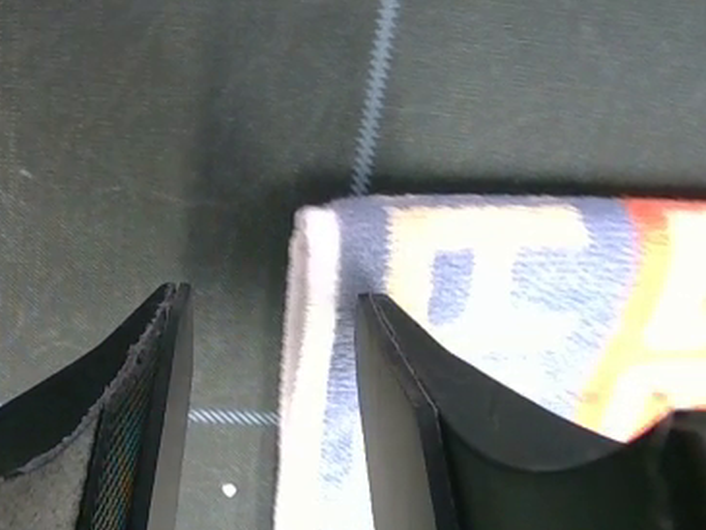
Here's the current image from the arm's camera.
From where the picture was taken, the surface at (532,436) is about 8 cm away.
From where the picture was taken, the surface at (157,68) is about 14 cm away.
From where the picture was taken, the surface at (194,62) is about 15 cm away.
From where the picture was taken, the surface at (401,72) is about 15 cm away.
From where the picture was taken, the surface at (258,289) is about 17 cm away.
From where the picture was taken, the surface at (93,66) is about 14 cm away.
